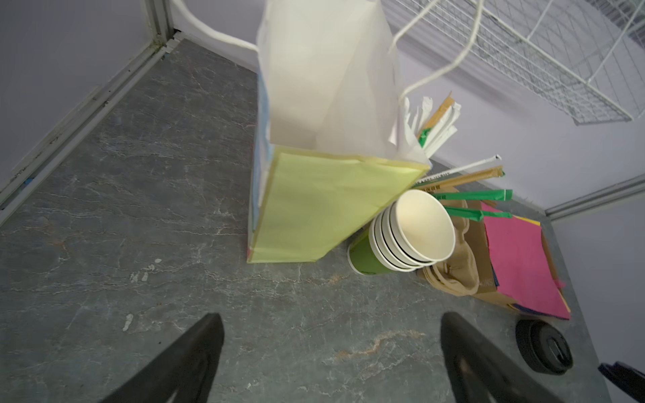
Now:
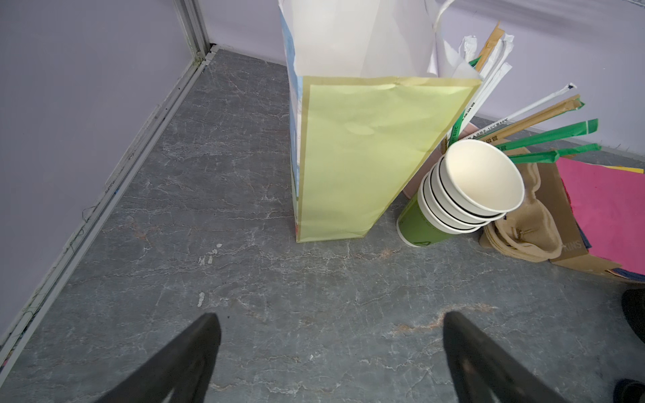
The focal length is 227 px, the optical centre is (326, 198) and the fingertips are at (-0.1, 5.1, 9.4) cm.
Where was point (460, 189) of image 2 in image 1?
[404, 236]
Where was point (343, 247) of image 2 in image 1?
[294, 271]
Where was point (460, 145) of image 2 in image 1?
[409, 194]
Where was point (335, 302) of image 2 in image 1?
[280, 327]
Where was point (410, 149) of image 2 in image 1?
[366, 204]
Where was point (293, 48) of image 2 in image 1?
[267, 109]
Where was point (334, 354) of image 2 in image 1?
[272, 381]
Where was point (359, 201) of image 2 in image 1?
[314, 237]
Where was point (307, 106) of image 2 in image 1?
[275, 166]
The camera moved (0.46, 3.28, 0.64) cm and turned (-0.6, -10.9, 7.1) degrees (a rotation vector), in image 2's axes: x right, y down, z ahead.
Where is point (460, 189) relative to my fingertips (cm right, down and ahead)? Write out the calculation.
Same point in image 1: (404, 236)
Lens distortion: small, but non-square pixels can throw off triangulation
Depth: about 23.1 cm
Right of the camera = (x - centre x) * depth / focal length = (460 - 326) * 23.1 / 227 = 13.6 cm
Down from the camera = (y - centre y) * depth / focal length = (189 - 198) * 23.1 / 227 = -0.9 cm
Offset = (right, down, depth) - fingertips = (13.6, -0.9, 23.1) - (-0.1, 5.1, 9.4) = (13.7, -6.0, 13.7) cm
Between the fingers? no
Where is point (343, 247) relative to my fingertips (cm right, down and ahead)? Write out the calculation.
Same point in image 1: (294, 271)
Lens distortion: small, but non-square pixels can throw off triangulation
Depth: about 35.8 cm
Right of the camera: about 2.7 cm
Down from the camera: about 7.2 cm
Offset = (right, down, depth) - fingertips = (2.7, 7.2, 35.8) - (-0.1, 5.1, 9.4) = (2.8, 2.1, 26.4) cm
Between the fingers? no
